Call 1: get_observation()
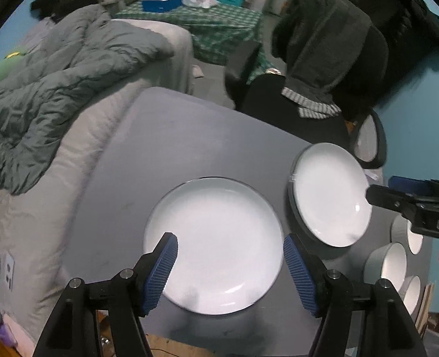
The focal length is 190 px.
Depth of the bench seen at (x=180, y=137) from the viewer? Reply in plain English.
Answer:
I'd estimate 28.0 centimeters.
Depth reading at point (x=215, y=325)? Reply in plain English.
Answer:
I'd estimate 20.4 centimeters.
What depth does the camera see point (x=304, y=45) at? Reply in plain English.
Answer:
That's 52.7 centimeters.
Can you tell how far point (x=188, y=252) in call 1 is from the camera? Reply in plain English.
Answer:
Roughly 22.1 centimeters.
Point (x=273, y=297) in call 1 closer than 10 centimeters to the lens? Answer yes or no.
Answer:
no
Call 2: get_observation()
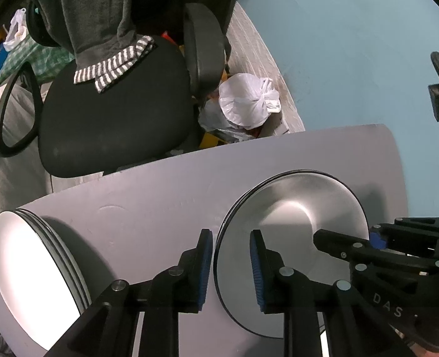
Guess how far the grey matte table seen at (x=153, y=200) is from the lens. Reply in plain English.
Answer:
Its depth is about 17.4 centimeters.
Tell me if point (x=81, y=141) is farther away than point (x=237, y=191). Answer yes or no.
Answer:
yes
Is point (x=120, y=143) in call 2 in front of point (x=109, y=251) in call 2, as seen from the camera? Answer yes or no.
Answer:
no
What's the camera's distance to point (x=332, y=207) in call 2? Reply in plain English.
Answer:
Estimated at 14.2 centimeters.
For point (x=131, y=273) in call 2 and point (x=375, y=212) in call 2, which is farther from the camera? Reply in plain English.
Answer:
Point (x=375, y=212) in call 2 is farther.
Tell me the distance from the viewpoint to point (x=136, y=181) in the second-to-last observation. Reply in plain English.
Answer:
The camera is 24.8 centimeters from point (x=136, y=181) in the second-to-last observation.
